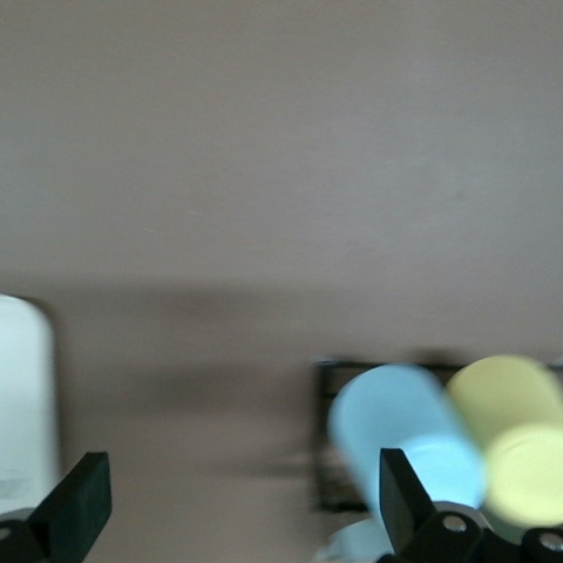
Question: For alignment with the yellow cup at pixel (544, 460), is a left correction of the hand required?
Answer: no

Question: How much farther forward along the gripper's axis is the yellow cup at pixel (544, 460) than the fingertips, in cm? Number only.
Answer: 5.7

